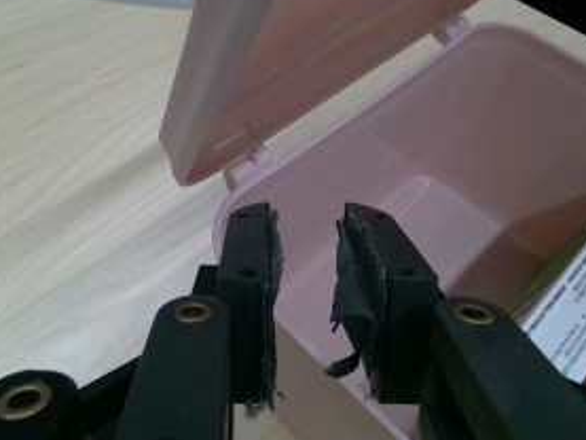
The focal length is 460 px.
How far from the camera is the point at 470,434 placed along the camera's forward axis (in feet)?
0.23

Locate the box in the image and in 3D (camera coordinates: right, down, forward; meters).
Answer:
(508, 125), at (0.133, -0.058, 0.291)

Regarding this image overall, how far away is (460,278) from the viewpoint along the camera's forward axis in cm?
30.9

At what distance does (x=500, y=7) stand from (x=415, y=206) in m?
0.31

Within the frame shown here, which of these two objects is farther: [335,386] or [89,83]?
[89,83]

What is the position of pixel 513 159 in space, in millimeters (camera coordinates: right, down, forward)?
(141, -39, 302)

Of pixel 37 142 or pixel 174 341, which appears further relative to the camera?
pixel 37 142

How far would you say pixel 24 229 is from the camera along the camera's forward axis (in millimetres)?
292

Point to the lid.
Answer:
(318,51)

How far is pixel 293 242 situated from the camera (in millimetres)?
258

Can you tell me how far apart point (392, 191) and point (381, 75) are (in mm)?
137

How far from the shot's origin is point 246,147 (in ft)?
0.57

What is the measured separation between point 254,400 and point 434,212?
282 mm

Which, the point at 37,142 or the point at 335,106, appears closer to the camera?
the point at 37,142

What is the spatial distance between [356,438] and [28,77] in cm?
37.5

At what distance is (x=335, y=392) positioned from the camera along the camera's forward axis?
150 millimetres

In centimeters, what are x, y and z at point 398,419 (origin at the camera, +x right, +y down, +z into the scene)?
(5.8, 11.0, 25.4)

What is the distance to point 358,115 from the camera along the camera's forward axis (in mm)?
205

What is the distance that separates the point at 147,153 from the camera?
33.9 centimetres
